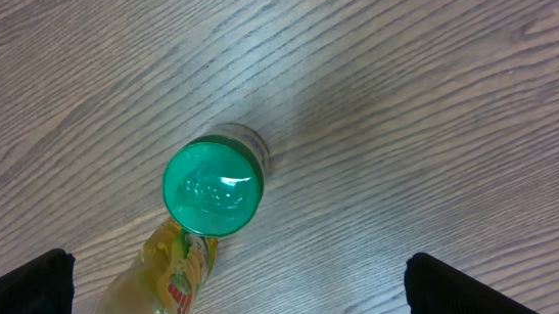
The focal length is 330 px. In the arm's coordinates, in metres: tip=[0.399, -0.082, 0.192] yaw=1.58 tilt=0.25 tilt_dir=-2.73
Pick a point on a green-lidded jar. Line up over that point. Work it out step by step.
Green-lidded jar: pixel (215, 174)
Spot straight below the gripper: (271, 141)
Gap right in the picture: about -0.032 m
Gap up in the picture: about -0.006 m
Picture right, in the arm's axes = (cos(yaw), sin(yaw)) = (cos(1.58), sin(1.58)) = (-0.009, 1.000)
Picture up, in the arm's axes = (-sin(yaw), cos(yaw)) = (-1.000, -0.009)
Move = gap right * picture right + gap up * picture up = -0.032 * (-0.009, 1.000) + (-0.006) * (-1.000, -0.009) = (0.006, -0.032) m
Target = tip + move = (0.399, -0.082) + (0.006, -0.032) = (0.405, -0.114) m
Distance to move = sqrt(0.006^2 + (-0.032)^2) = 0.033 m
Lined up already (within 0.02 m)? 0.033 >= 0.02, so no
